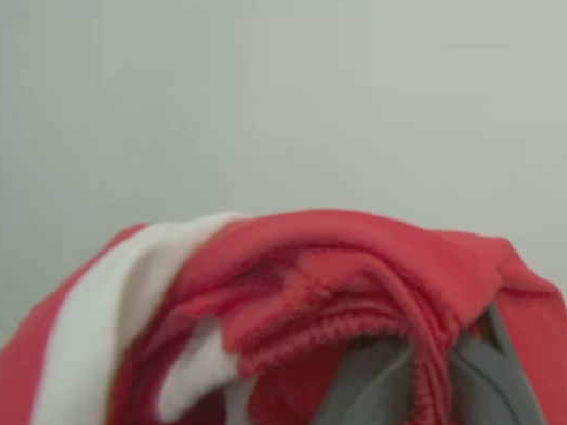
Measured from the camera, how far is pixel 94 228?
0.850 m

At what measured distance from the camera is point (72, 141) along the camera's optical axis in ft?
2.680

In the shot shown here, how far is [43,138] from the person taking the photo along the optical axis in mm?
830

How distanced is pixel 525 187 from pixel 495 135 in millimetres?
78

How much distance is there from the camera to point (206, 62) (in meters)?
0.713

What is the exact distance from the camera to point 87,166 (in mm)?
821

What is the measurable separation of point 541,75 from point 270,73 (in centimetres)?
33.0

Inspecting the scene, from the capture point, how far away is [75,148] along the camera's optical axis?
817 mm

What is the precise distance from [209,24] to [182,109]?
115mm

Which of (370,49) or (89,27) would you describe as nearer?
(370,49)

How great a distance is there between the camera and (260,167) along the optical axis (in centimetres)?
73.3

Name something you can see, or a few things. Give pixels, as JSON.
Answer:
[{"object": "clothing", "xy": [312, 327]}]

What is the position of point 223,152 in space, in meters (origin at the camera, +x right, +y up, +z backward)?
(-0.074, 0.078, -0.745)

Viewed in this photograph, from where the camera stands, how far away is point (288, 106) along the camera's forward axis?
0.693 meters

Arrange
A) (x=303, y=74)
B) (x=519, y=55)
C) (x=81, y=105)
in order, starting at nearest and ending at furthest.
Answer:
(x=519, y=55)
(x=303, y=74)
(x=81, y=105)

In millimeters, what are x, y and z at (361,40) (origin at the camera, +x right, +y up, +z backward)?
(91, 206, -635)

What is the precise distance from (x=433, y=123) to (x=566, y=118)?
0.532 feet

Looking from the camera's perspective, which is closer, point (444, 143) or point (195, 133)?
point (444, 143)
